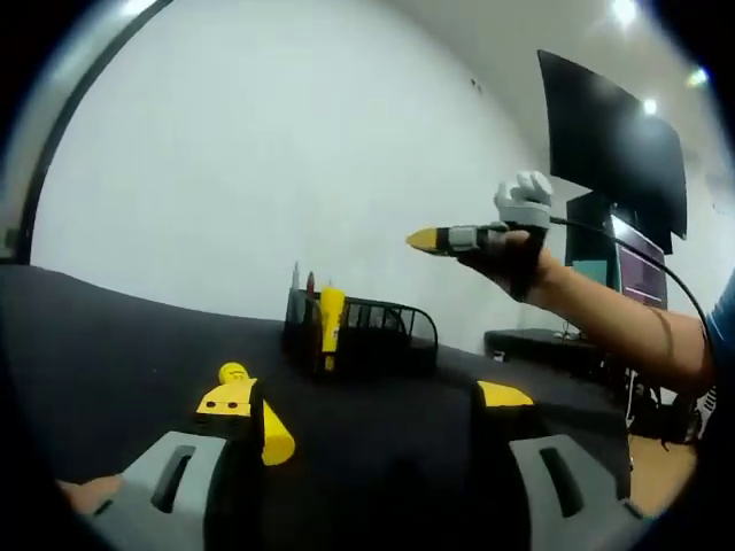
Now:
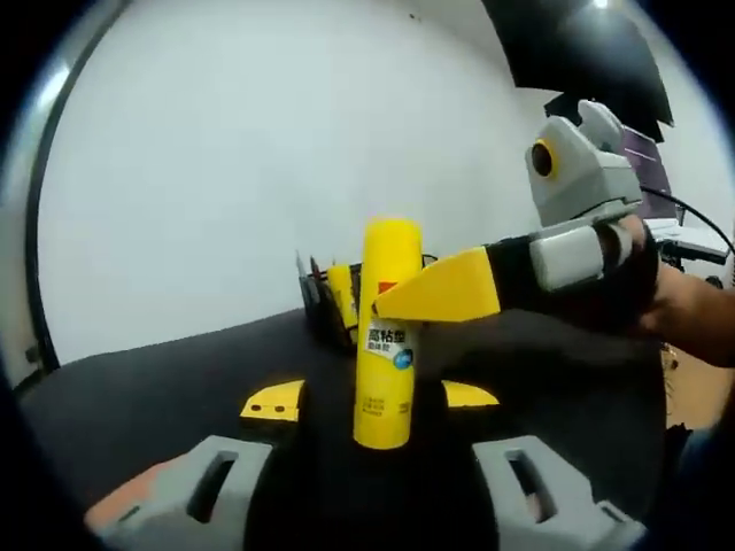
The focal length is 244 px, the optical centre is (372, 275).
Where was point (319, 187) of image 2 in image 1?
[336, 213]
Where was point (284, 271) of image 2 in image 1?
[275, 279]
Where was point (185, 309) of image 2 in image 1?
[167, 276]
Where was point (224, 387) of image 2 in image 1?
[180, 365]
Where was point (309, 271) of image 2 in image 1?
[303, 286]
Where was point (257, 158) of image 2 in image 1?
[290, 163]
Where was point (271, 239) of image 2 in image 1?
[274, 244]
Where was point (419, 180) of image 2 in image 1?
hidden
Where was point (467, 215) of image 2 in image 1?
[465, 285]
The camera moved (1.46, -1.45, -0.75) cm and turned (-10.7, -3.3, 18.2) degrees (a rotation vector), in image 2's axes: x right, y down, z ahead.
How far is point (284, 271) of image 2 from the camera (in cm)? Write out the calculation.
In image 1: (275, 279)
Lens distortion: small
Without the rotation = (275, 279) rotated by (10.7, 3.3, -18.2) degrees = (289, 262)
Shift in y = 262 - 271 = -9 px, too small to triangulate
Depth ≈ 58.7 cm
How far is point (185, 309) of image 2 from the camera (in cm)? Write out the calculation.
In image 1: (167, 276)
Lens distortion: too large to triangulate
Depth ≈ 44.2 cm
